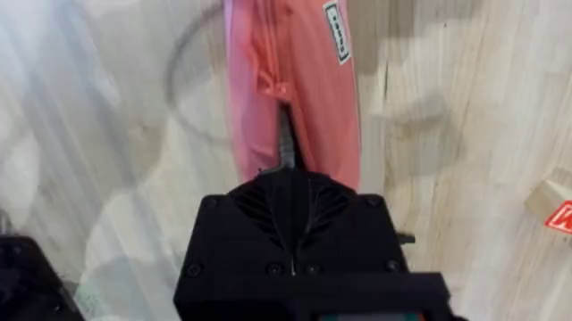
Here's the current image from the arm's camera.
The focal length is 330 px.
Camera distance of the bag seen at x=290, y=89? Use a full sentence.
From the look of it, the bag seen at x=290, y=89 is 16.7 centimetres from the camera.
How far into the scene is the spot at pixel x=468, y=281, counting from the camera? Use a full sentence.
Along the camera's viewing axis, the spot at pixel x=468, y=281 is 35.6 centimetres out.
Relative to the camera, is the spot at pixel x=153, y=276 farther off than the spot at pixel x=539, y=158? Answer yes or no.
yes
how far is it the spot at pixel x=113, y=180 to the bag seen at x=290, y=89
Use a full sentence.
In the real scene, the spot at pixel x=113, y=180 and the bag seen at x=290, y=89 are separated by 24.0 centimetres, point to point.
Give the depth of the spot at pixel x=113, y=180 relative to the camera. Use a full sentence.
From the viewpoint of this photo, the spot at pixel x=113, y=180 is 32.2 centimetres away.
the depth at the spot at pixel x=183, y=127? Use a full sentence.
The range from the camera to the spot at pixel x=183, y=127 is 29.0 centimetres.
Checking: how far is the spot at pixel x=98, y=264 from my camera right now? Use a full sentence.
The spot at pixel x=98, y=264 appears at a camera distance of 37.9 centimetres.
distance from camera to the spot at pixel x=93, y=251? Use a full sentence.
Seen from the camera, the spot at pixel x=93, y=251 lies at a depth of 37.0 centimetres.
